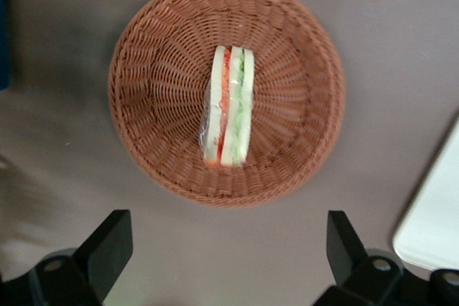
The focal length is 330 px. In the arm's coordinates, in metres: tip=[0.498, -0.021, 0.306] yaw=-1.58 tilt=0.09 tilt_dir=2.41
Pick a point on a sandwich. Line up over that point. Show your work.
Sandwich: pixel (226, 134)
Where the gripper would land: (259, 96)
Error right in the image ≈ -0.035 m
Error up in the image ≈ -0.028 m
Image right, in the arm's axes = (cos(yaw), sin(yaw)) = (cos(-1.58), sin(-1.58)) = (-0.009, -1.000)
Image up, in the arm's axes = (-sin(yaw), cos(yaw)) = (1.000, -0.009)
Move = error right × image right + error up × image up = -0.035 × (-0.009, -1.000) + (-0.028) × (1.000, -0.009) = (-0.028, 0.035) m
Target = tip + move = (0.498, -0.021) + (-0.028, 0.035) = (0.470, 0.014) m
Length of the move = √((-0.028)² + 0.035²) = 0.045 m
Lined up before moving (within 0.02 m)? 0.045 ≥ 0.02, so no
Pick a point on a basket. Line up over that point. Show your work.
Basket: pixel (160, 74)
Where the gripper would land: (259, 96)
Error right in the image ≈ -0.137 m
Error up in the image ≈ 0.029 m
Image right, in the arm's axes = (cos(yaw), sin(yaw)) = (cos(-1.58), sin(-1.58)) = (-0.009, -1.000)
Image up, in the arm's axes = (-sin(yaw), cos(yaw)) = (1.000, -0.009)
Move = error right × image right + error up × image up = -0.137 × (-0.009, -1.000) + 0.029 × (1.000, -0.009) = (0.030, 0.137) m
Target = tip + move = (0.498, -0.021) + (0.030, 0.137) = (0.528, 0.116) m
Length of the move = √(0.030² + 0.137²) = 0.140 m
Lined up before moving (within 0.02 m)? 0.140 ≥ 0.02, so no
